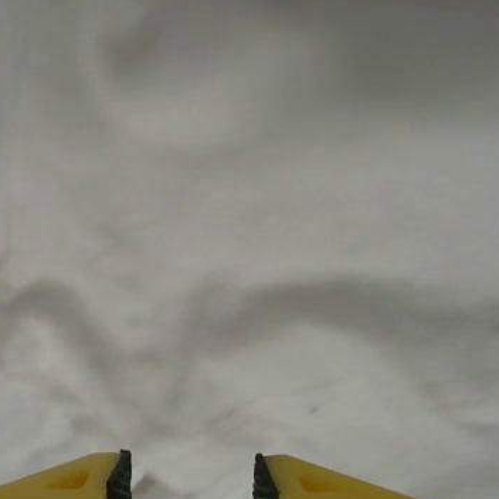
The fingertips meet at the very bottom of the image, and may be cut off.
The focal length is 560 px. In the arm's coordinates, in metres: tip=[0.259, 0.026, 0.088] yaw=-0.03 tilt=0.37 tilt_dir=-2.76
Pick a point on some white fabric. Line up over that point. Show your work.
White fabric: at (177, 206)
Going straight down, the gripper lands at: (284, 258)
Offset right in the image ≈ -0.030 m
Offset up in the image ≈ 0.010 m
Image right, in the arm's axes = (cos(yaw), sin(yaw)) = (cos(-0.03), sin(-0.03)) = (1.000, -0.030)
Image up, in the arm's axes = (-sin(yaw), cos(yaw)) = (0.030, 1.000)
Move = offset right × image right + offset up × image up = -0.030 × (1.000, -0.030) + 0.010 × (0.030, 1.000) = (-0.030, 0.011) m
Target = tip + move = (0.259, 0.026) + (-0.030, 0.011) = (0.229, 0.037) m
Distance to move = √((-0.030)² + 0.011²) = 0.032 m
Lined up before the move (within 0.02 m)? 0.032 ≥ 0.02, so no
